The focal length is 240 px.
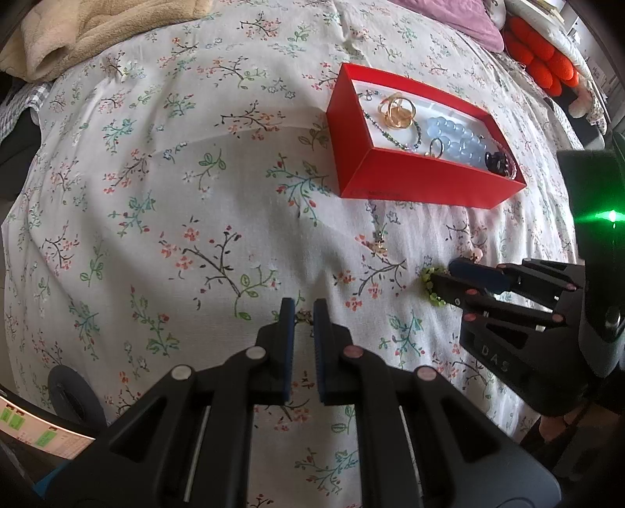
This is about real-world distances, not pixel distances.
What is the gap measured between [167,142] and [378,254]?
0.631ft

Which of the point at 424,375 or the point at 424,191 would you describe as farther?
the point at 424,191

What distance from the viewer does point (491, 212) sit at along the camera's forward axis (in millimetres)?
196

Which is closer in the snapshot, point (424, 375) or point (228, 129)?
point (424, 375)

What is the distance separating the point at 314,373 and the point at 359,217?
110mm

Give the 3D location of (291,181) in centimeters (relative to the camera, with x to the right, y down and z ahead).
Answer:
(-0.7, -4.4, 16.2)

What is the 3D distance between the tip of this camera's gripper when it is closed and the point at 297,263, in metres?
0.032

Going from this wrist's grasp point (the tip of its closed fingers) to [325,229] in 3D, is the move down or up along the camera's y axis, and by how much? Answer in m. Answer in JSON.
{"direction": "up", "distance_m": 0.046}

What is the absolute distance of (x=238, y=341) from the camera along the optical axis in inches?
5.22

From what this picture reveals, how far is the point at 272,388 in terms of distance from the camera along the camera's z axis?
2.60 inches

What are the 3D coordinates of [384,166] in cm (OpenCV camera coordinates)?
(5.0, -4.8, 13.4)

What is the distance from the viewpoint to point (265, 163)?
0.165m

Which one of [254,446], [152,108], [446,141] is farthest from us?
[152,108]

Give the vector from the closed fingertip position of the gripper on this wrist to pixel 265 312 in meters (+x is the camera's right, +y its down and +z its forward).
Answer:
(-0.022, 0.005, 0.010)

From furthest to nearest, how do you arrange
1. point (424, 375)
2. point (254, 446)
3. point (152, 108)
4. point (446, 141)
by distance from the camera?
1. point (152, 108)
2. point (446, 141)
3. point (254, 446)
4. point (424, 375)

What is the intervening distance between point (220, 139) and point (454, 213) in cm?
21.0

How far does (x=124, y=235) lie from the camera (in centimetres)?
14.3

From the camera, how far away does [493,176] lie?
0.137 metres

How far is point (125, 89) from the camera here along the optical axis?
19.7 centimetres

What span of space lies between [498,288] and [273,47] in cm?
33.0

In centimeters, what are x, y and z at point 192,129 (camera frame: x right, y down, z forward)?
(-9.2, -9.8, 17.0)

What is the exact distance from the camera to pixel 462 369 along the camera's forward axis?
0.472ft

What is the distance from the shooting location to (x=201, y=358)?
0.416ft

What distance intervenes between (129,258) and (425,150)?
231 millimetres

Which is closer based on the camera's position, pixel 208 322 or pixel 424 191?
pixel 208 322

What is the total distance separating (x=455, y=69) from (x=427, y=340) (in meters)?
0.426

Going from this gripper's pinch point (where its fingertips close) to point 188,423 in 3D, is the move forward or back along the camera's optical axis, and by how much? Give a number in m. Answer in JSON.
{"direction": "back", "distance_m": 0.081}
